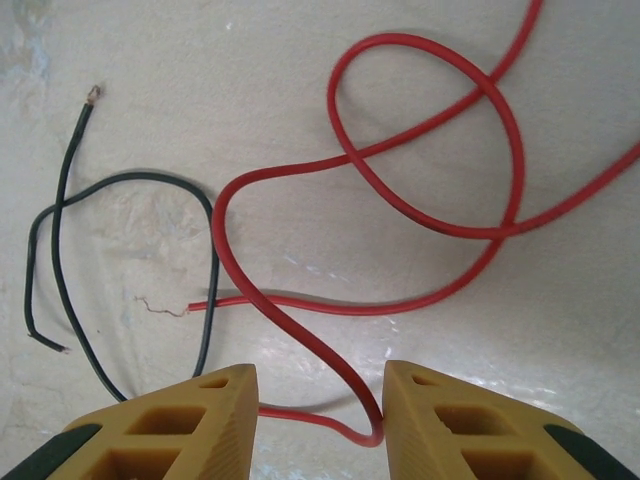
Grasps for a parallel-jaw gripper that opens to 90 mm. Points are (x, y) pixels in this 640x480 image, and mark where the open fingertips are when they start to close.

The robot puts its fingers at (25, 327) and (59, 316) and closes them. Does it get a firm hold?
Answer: Yes

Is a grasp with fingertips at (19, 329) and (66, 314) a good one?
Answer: Yes

